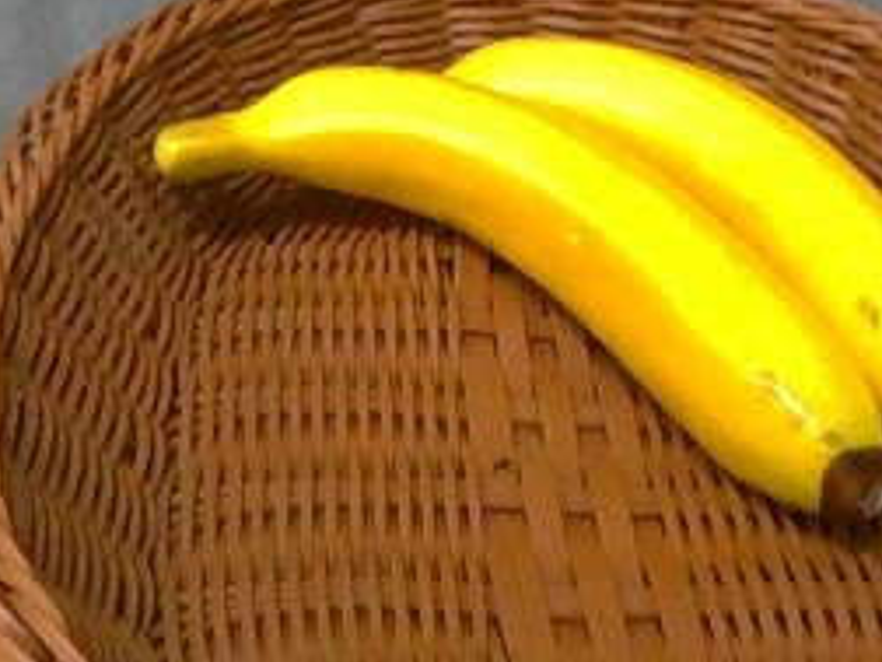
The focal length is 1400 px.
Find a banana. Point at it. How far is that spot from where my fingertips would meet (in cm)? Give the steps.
Where the fingertips would meet: pixel (381, 463), depth ≈ 10.0 cm
Banana: pixel (614, 239), depth ≈ 32.9 cm
Forward = object depth − fingertip depth = 32.9 − 10.0 = 22.9 cm
Right of the fingertips ≈ 7.3 cm
Down from the fingertips ≈ -0.1 cm
Distance = √(forward² + right² + down²) = √(22.9² + 7.3² + (-0.1)²) = 24.0 cm
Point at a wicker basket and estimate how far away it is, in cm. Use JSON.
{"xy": [376, 621], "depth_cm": 27.3}
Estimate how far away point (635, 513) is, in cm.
29.9
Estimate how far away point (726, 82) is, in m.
0.382
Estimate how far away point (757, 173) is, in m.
0.348
